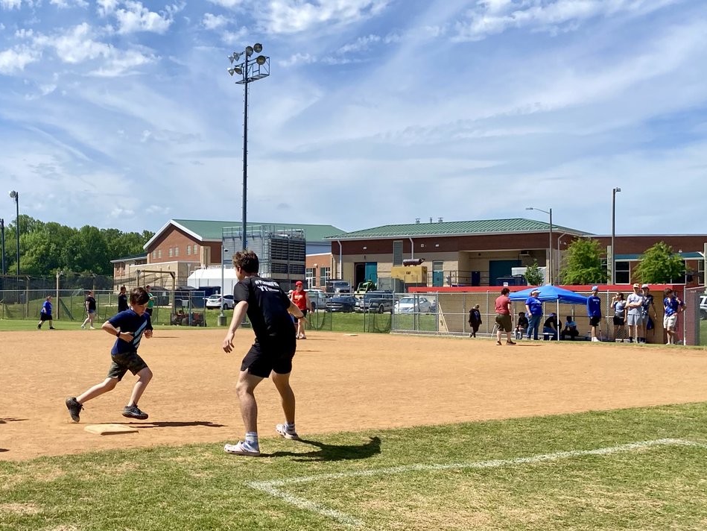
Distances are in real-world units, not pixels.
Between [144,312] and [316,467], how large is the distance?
13.0 ft

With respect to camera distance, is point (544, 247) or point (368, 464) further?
point (544, 247)

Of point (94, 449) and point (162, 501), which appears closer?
point (162, 501)

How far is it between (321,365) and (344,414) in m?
7.30

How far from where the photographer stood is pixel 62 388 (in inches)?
485

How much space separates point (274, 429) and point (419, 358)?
11159 mm

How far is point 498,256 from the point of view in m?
73.7

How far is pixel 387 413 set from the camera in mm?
9793

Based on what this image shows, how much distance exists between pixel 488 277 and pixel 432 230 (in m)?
7.70

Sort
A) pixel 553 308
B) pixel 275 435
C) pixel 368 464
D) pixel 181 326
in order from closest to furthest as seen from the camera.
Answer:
pixel 368 464 → pixel 275 435 → pixel 553 308 → pixel 181 326

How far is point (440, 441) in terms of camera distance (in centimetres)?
763

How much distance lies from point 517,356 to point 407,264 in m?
53.1

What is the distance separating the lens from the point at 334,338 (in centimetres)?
2908

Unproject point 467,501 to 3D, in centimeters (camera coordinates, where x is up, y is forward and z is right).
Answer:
(-167, 538, 81)

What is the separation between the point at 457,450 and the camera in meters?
7.18

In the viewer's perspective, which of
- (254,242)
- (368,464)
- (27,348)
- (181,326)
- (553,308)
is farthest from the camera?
(254,242)

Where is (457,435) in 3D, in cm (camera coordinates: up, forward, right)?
(-179, 801, 110)

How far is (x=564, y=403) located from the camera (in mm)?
10785

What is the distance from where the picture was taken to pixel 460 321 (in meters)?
34.8

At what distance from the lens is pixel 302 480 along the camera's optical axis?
5954 millimetres

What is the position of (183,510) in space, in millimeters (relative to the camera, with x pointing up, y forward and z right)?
(-1625, 4997, -1128)

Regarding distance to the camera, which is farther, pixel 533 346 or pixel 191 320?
pixel 191 320

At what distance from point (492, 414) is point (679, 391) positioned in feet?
14.4
